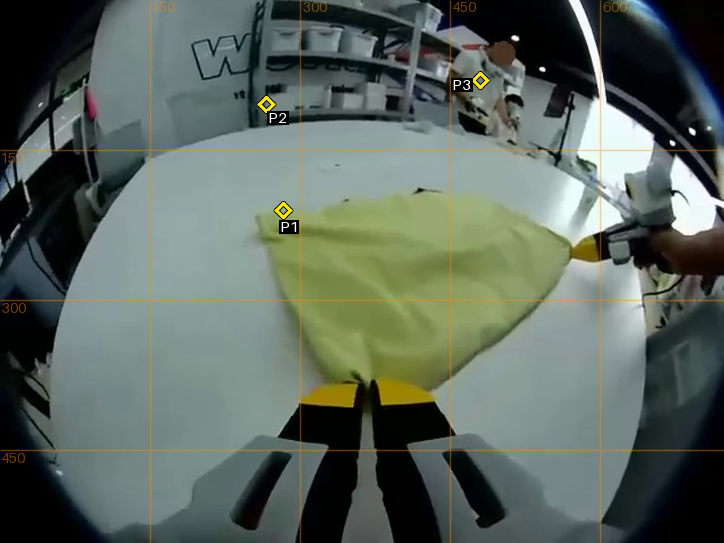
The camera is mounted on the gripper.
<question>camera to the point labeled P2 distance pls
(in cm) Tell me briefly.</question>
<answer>I'd say 148.4 cm.</answer>
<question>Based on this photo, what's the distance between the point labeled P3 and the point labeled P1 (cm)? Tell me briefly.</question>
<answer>It comes to 182.7 cm.</answer>
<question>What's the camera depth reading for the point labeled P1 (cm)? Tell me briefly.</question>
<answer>26.9 cm from the camera.</answer>
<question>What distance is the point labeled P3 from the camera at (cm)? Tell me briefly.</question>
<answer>The depth is 117.2 cm.</answer>
